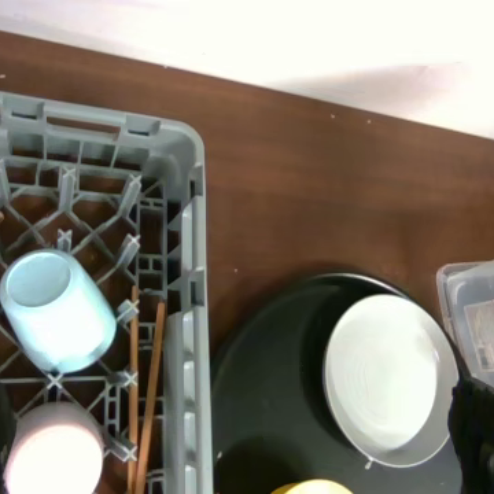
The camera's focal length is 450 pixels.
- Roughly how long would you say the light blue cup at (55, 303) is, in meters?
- It measures roughly 0.096 meters.
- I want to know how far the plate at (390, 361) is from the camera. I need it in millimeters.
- 524 millimeters.
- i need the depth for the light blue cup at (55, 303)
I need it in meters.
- The depth is 0.302 meters.
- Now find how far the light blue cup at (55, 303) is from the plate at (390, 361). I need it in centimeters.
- roughly 39.0 centimeters
